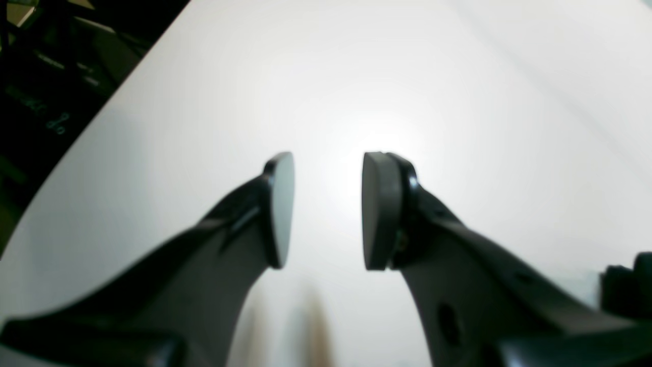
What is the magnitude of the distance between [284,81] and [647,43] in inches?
15.90

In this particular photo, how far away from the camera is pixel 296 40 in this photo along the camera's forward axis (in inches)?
11.71

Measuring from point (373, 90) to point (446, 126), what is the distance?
3.16 inches

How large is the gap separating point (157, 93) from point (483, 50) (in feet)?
1.116

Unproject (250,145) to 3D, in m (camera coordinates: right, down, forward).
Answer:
(-0.076, -0.039, 0.261)

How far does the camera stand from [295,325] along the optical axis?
0.678ft

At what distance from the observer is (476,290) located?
0.063m

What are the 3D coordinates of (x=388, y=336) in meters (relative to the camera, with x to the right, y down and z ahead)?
(0.042, 0.110, 0.202)

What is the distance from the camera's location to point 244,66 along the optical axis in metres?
0.284

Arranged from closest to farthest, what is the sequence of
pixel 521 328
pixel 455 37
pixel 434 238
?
pixel 521 328 < pixel 434 238 < pixel 455 37

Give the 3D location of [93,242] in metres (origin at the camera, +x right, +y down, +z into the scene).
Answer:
(-0.197, 0.047, 0.227)

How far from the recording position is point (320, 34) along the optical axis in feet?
0.988

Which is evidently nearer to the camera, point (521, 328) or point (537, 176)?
point (521, 328)

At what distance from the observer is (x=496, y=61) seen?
293 mm

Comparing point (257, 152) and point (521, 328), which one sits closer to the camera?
point (521, 328)

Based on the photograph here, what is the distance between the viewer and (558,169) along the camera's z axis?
24.6 centimetres

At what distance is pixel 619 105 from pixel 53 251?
21.00 inches

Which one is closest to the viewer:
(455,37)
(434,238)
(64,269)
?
(434,238)

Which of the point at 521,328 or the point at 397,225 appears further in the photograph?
the point at 397,225

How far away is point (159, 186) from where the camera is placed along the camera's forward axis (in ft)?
0.803

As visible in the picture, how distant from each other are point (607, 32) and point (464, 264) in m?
0.416

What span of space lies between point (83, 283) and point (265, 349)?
15.6 centimetres

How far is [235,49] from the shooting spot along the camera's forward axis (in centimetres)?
28.8
